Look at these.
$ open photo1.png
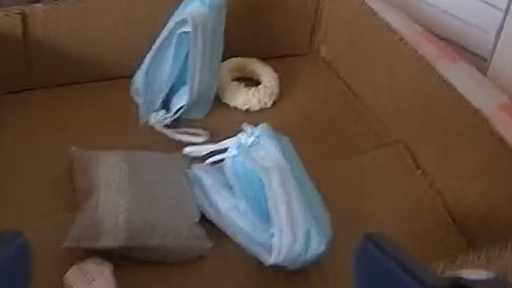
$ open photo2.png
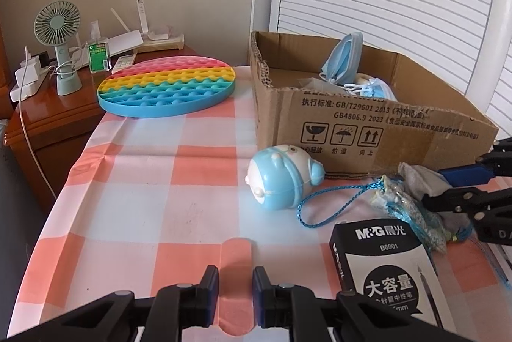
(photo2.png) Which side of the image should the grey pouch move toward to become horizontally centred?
left
